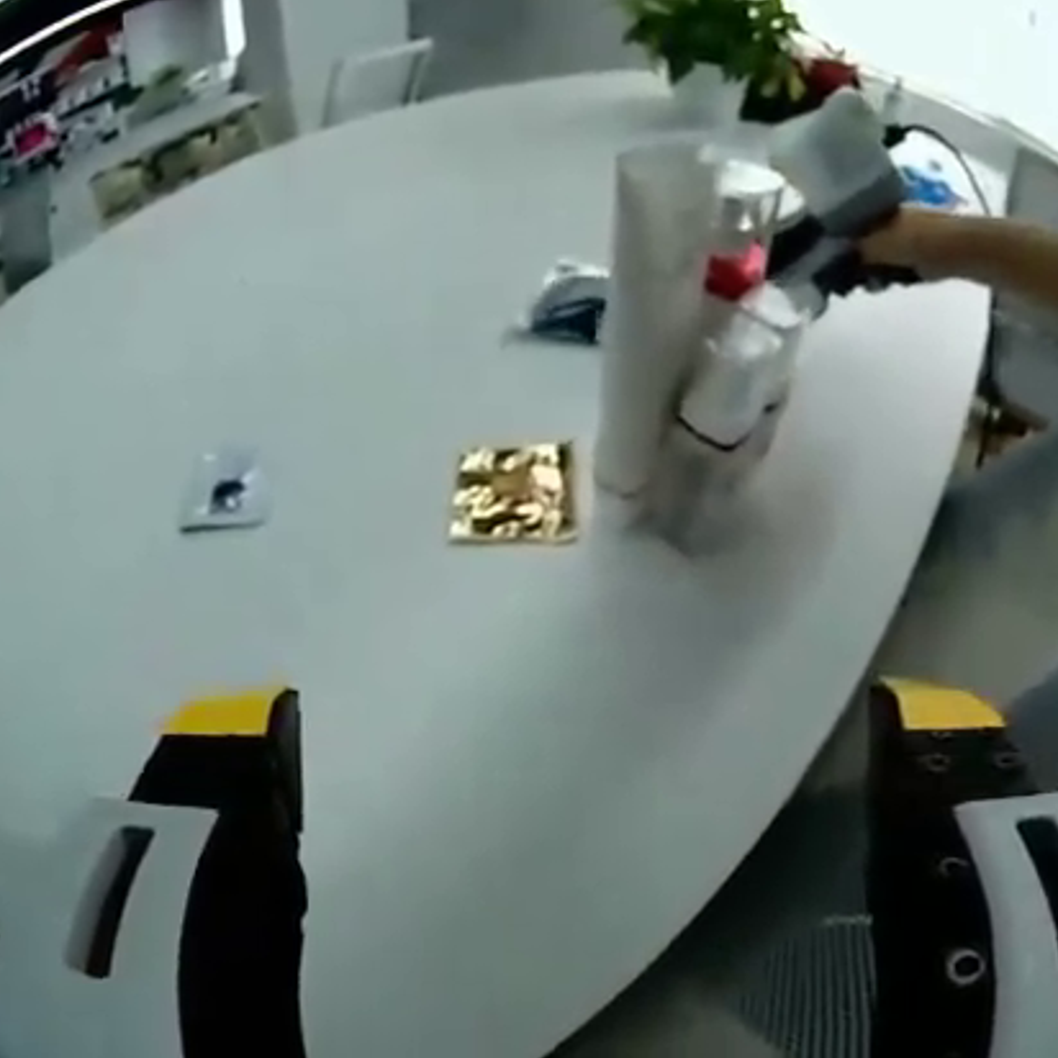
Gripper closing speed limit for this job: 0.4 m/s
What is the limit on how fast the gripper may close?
0.4 m/s
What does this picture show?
A gripper with yellow-tipped jaws faces a curved white table holding a shiny gold square, a small pale packet, a tall white cylinder and clear containers, with a plant and a person's arm beyond.
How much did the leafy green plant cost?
The photo can't tell us what the plant cost.
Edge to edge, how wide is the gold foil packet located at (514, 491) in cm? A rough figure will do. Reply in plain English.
The gold foil packet located at (514, 491) has a width of 7 centimetres.
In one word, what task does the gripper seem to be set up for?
Grasping
